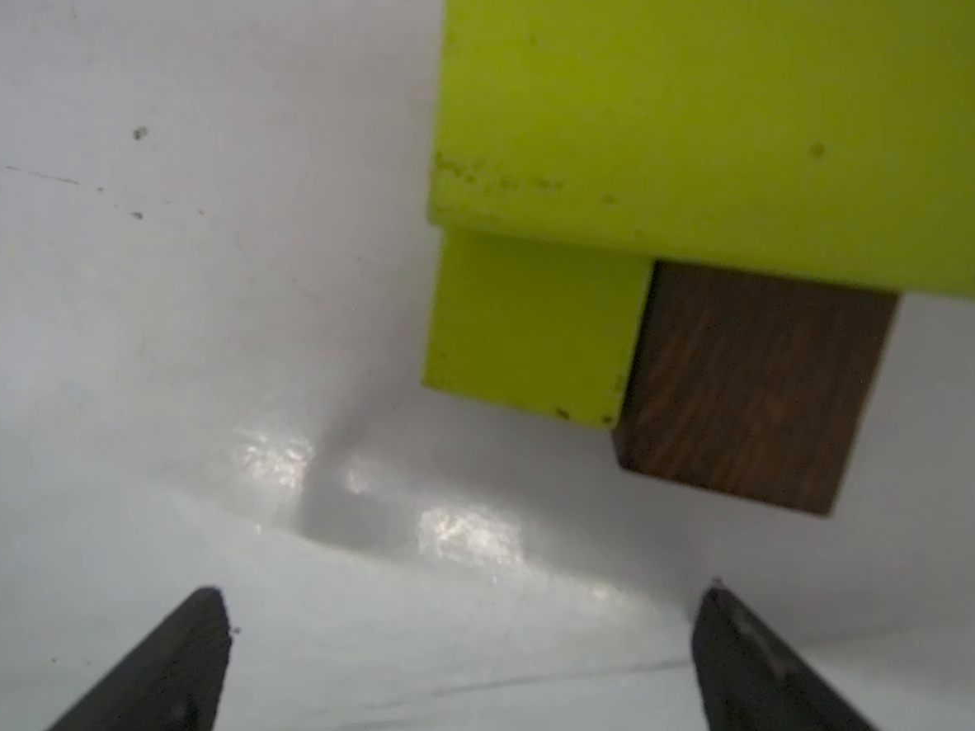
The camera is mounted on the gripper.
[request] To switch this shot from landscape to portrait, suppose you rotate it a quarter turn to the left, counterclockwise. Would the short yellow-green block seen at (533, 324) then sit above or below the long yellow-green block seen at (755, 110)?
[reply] below
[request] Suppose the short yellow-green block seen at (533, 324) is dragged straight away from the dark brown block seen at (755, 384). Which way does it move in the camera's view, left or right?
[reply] left
